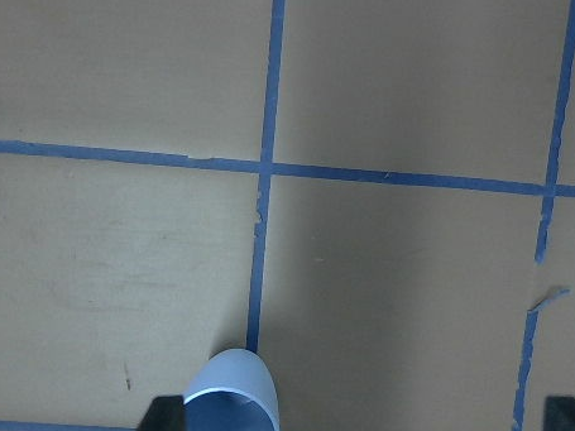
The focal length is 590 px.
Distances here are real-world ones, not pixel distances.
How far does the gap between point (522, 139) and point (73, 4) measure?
0.380m

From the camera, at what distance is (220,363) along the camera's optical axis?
467 millimetres

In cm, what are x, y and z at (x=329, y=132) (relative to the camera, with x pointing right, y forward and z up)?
(3.5, 48.2, 6.9)

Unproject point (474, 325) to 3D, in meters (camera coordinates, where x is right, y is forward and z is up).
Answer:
(0.163, 0.507, -0.096)

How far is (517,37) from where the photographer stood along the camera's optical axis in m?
0.469

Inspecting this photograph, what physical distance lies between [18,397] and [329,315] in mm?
276

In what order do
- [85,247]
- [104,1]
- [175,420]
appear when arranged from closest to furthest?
[175,420] < [104,1] < [85,247]

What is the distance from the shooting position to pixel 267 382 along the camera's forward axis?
18.20 inches

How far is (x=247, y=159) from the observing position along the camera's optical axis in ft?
1.592

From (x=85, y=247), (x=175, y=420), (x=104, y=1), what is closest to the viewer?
(x=175, y=420)

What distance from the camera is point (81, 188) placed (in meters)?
0.489

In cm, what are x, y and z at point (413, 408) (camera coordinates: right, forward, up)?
(11.2, 51.8, -17.1)

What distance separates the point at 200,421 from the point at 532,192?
335mm

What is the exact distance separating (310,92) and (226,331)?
0.214 m

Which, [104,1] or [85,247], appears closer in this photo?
[104,1]

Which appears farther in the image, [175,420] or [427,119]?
[427,119]

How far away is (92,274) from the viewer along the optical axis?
500 millimetres

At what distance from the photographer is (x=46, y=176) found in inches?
19.20

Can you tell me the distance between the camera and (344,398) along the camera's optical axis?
1.697ft

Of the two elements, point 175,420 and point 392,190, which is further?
point 392,190

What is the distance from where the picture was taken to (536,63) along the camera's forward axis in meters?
0.473

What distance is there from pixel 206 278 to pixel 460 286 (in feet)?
0.714

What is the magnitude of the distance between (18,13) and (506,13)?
390 mm
